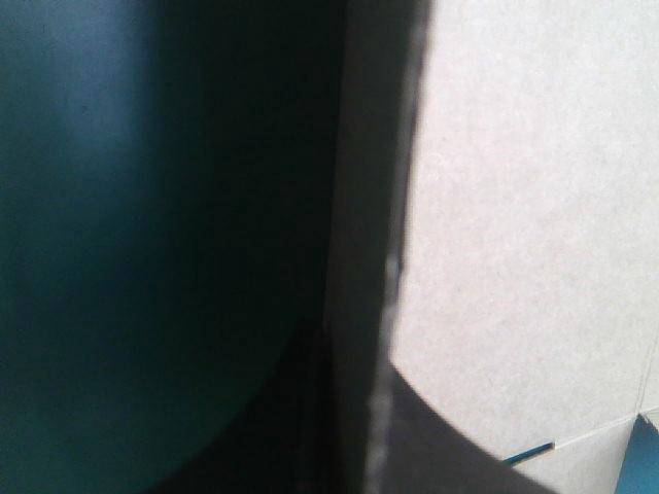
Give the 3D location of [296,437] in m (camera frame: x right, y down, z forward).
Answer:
(-0.004, 0.030, 0.071)

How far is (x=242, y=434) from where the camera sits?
72 mm

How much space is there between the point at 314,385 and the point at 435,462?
0.094ft

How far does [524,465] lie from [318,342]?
16.8 cm

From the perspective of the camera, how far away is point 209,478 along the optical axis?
61mm

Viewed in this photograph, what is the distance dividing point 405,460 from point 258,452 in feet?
0.063

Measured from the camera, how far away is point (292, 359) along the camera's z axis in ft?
0.312

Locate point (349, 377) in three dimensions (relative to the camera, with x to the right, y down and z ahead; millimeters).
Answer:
(4, 28, 91)

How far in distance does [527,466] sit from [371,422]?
0.616ft

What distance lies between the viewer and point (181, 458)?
0.139 m

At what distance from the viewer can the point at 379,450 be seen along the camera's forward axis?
0.067 meters

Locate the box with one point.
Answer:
[535,206]

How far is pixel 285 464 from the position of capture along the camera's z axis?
0.210 feet

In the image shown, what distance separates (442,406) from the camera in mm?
185

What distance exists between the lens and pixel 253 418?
0.253 feet
